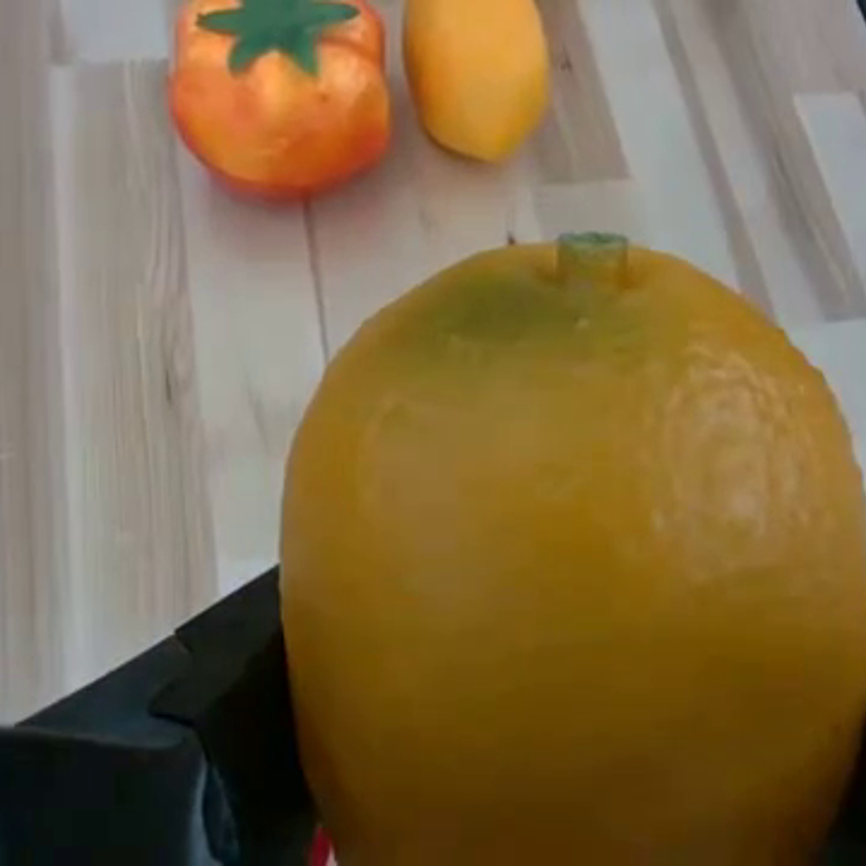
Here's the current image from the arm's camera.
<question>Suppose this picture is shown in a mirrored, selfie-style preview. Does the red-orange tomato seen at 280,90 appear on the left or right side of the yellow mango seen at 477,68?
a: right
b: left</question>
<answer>a</answer>
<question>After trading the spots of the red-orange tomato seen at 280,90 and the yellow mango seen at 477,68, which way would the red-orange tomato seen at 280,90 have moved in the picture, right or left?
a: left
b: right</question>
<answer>b</answer>
